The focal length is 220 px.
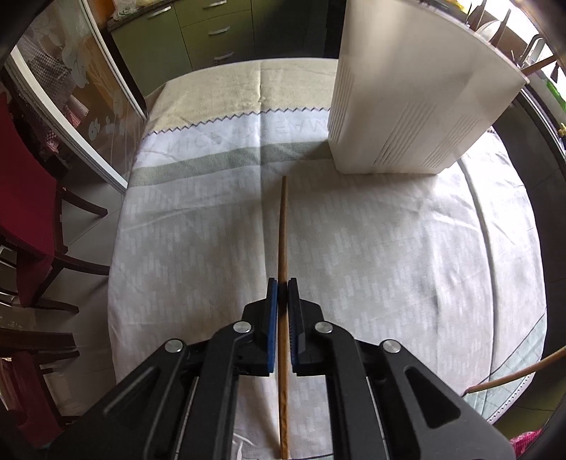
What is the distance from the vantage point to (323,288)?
0.517 feet

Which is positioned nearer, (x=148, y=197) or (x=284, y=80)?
(x=148, y=197)

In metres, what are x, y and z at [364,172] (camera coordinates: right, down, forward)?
(0.076, -0.055, 0.185)

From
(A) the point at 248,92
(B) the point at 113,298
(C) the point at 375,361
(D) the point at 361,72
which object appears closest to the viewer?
(C) the point at 375,361

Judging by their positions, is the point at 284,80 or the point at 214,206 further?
the point at 284,80

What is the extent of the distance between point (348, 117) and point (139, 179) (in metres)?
0.203

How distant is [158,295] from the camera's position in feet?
0.510

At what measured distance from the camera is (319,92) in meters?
0.228

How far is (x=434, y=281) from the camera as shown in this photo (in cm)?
15.5

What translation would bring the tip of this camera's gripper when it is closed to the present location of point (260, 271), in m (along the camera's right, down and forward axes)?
(-0.015, -0.005, 0.031)

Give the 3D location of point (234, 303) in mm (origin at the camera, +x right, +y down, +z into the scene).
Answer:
(-35, 54, 154)

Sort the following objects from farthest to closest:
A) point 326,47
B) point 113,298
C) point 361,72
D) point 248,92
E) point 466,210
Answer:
point 326,47, point 248,92, point 466,210, point 113,298, point 361,72

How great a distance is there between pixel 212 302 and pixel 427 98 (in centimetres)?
20.7

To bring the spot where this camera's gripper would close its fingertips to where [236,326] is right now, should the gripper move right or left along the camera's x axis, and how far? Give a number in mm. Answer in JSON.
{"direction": "left", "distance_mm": 18}

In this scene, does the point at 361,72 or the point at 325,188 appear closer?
the point at 361,72

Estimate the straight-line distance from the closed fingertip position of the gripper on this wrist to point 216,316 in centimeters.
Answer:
6.1

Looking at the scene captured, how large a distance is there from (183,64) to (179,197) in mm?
1505

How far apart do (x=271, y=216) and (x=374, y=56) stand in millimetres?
137

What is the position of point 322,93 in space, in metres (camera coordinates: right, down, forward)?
(0.051, -0.170, 0.227)

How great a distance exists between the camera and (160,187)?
187 millimetres

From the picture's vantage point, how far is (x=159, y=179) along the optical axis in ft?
0.621

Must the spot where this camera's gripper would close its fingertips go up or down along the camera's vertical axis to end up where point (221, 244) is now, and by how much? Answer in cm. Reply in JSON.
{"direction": "up", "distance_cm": 2.5}

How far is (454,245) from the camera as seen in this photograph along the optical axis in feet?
0.542

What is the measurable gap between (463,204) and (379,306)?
15.8cm

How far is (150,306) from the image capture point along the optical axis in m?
0.152

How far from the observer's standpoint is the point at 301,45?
1.251 metres

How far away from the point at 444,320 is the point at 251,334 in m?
0.177
